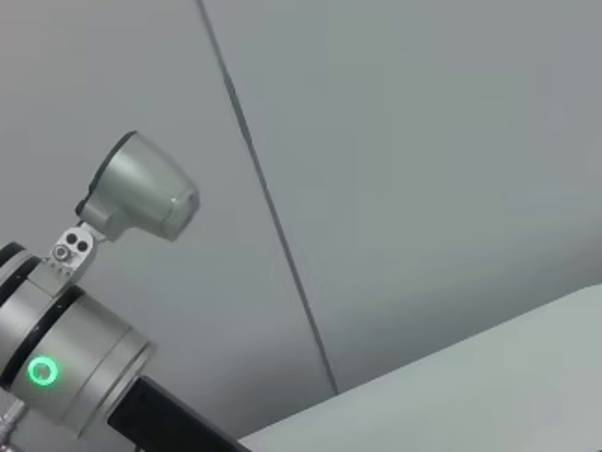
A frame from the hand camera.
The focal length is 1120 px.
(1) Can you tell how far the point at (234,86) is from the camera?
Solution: That's 0.764 metres.
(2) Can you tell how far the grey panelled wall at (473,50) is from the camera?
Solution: That's 0.793 metres.
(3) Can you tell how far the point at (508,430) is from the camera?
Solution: That's 0.647 metres.
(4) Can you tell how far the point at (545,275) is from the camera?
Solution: That's 0.852 metres.
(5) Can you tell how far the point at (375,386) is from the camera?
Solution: That's 0.763 metres.
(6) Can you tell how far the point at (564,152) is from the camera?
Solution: That's 0.829 metres.
